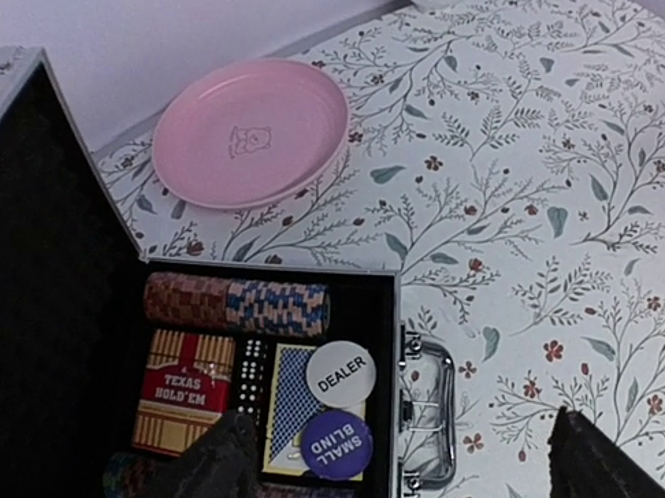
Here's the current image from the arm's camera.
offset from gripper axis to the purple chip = 4.0 cm left; 16.2 cm down
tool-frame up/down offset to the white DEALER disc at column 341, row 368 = 13.8 cm down
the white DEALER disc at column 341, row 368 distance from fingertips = 21.2 cm
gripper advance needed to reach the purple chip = 11.3 cm
